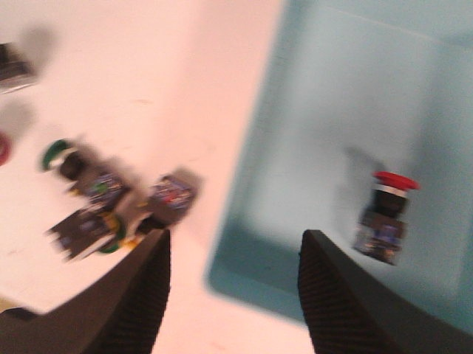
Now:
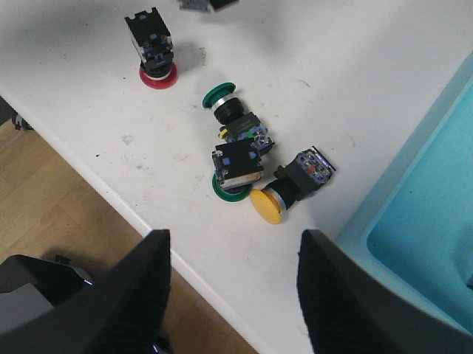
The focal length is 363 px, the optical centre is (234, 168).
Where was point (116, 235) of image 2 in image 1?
hidden
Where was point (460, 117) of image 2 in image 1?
[305, 77]
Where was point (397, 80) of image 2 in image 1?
[234, 60]
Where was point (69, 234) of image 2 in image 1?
hidden
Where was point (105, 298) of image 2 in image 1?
on the gripper
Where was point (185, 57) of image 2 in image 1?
[12, 123]
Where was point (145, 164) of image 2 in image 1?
[15, 250]
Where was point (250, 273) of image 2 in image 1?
hidden
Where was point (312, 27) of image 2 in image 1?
[133, 35]
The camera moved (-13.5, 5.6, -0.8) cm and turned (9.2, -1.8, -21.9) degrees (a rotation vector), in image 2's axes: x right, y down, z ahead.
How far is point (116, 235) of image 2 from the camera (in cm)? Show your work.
In image 1: hidden, so can't triangulate
Estimated depth ≈ 102.8 cm
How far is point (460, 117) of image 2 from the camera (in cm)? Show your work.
In image 1: (305, 77)
Lens distortion: small
With the camera's turn undone = (305, 77) rotated by (-9.2, 1.8, 21.9) degrees = (333, 170)
Shift in x = 333 − 460 = -127 px
Pixels from centre = 333 − 234 = 99 px
Depth = (focal length × move right − pixels from centre × move ahead) ÷ shift = (363 × (-13.5) − 99 × (-0.8)) ÷ (-127) = (-4900.5 − (-79.2)) ÷ (-127) = -4821.3 ÷ (-127) = 38.0 cm
